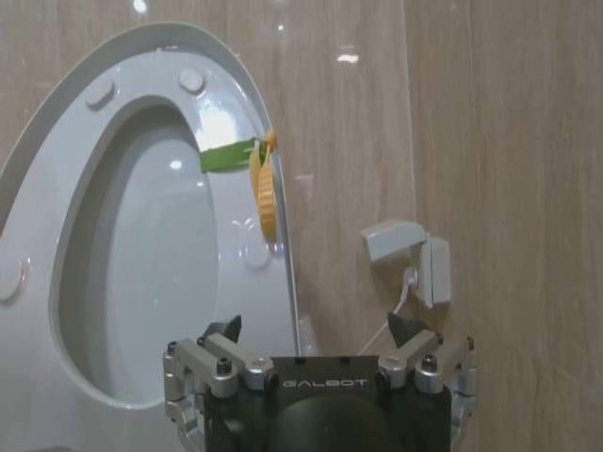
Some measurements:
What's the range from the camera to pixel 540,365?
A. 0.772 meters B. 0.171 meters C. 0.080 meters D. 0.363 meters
D
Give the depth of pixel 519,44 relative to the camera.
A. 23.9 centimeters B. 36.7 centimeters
B
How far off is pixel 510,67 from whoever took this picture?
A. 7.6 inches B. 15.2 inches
B
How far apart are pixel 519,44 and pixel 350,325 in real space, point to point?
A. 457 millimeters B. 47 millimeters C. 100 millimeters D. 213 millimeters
A
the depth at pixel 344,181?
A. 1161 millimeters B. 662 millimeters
B
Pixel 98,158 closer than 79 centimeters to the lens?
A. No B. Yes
B
